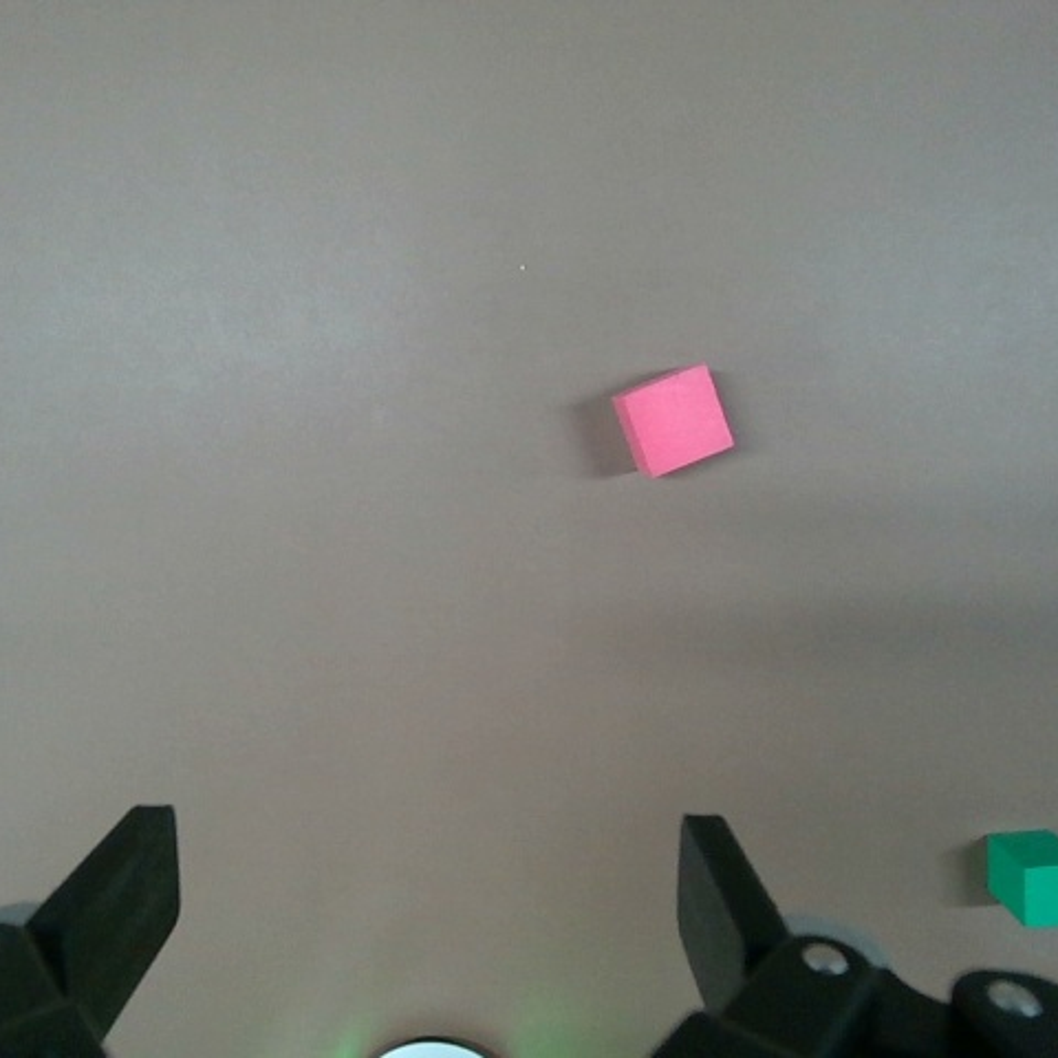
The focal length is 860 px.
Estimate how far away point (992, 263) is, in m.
0.606
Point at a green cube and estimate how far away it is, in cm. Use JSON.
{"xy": [1039, 876], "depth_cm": 62.9}
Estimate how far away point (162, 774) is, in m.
0.687
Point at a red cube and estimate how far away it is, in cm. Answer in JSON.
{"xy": [675, 422], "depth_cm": 57.1}
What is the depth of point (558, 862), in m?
0.689
